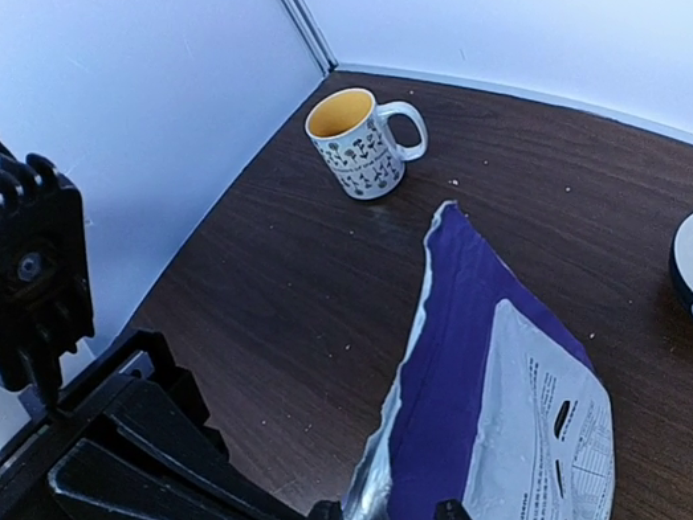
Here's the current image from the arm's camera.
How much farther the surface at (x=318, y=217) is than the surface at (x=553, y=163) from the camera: 11 centimeters.
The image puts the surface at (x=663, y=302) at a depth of 36 centimeters.
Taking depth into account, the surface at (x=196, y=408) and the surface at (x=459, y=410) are 11 centimeters apart.
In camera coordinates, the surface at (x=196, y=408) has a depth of 17 centimeters.
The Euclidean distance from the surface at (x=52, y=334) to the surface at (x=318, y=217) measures 51 centimeters.
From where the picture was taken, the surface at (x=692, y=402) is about 30 centimeters away.
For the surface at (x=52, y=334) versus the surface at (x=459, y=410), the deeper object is the surface at (x=459, y=410).
